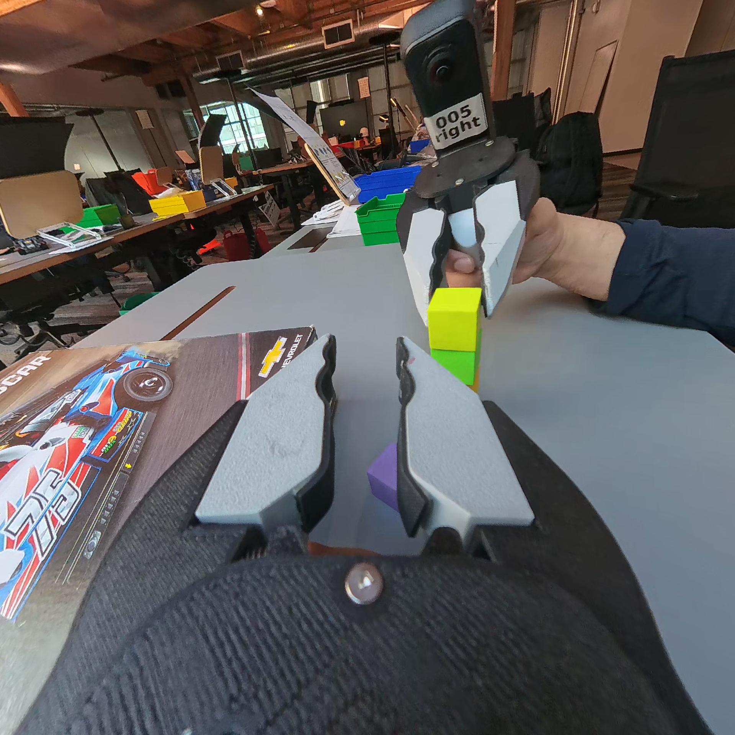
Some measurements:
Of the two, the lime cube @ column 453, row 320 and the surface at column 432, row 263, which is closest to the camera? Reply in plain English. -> Going with the lime cube @ column 453, row 320.
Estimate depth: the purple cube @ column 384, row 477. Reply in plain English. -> 17.4 centimetres, roughly.
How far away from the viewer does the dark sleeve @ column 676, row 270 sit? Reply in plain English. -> Estimated at 26.2 centimetres.
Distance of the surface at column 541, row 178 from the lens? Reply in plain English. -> Somewhere near 173.4 centimetres.
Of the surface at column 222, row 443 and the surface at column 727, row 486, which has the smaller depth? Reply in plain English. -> I'd say the surface at column 222, row 443.
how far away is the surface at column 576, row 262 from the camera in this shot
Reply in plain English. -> Somewhere near 28.9 centimetres.
